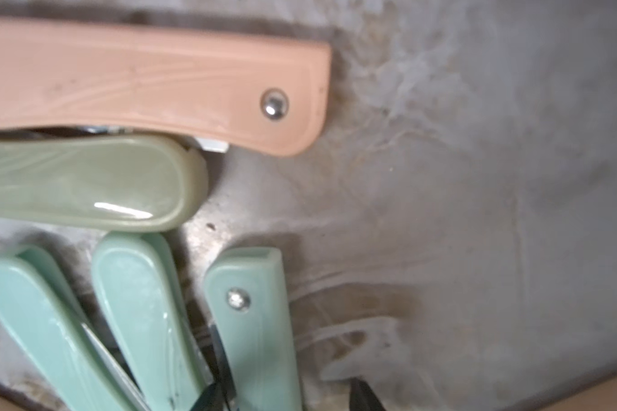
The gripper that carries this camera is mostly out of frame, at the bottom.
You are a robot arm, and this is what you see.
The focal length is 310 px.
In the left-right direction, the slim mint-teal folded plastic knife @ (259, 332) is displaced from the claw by 8 millimeters left.
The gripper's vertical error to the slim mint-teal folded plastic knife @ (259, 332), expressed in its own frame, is 27 millimeters up.
